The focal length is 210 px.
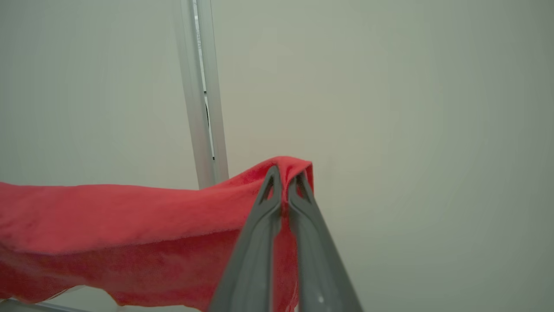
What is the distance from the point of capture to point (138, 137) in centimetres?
50.4

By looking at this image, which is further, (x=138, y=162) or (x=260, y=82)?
(x=138, y=162)

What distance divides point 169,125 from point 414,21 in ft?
1.803

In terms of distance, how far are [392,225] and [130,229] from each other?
0.499 metres

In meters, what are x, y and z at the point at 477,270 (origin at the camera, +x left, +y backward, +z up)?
(-0.465, -0.471, -0.270)

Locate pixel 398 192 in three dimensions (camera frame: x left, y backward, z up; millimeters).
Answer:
(-263, -458, -81)

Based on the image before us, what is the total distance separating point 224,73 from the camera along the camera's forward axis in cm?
45.2

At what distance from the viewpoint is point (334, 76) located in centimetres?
42.8

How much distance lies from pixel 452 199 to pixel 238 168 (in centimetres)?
47.2

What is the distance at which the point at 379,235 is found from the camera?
48.2 centimetres

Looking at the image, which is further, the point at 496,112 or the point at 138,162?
the point at 138,162

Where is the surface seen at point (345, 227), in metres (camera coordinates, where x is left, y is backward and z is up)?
(-0.157, -0.488, -0.168)

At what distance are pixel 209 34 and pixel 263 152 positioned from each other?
0.887 feet

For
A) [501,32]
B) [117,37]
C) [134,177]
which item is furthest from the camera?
[134,177]

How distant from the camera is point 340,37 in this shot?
0.413m

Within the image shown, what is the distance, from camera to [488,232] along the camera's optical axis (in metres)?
0.453

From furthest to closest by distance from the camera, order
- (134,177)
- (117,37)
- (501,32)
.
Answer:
(134,177) > (117,37) > (501,32)

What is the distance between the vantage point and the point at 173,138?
494 millimetres

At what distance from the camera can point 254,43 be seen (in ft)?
1.421

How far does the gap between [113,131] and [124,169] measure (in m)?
0.098

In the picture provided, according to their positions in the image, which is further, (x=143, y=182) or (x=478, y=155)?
(x=143, y=182)

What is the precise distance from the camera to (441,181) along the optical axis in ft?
1.457

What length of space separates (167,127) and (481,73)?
664mm
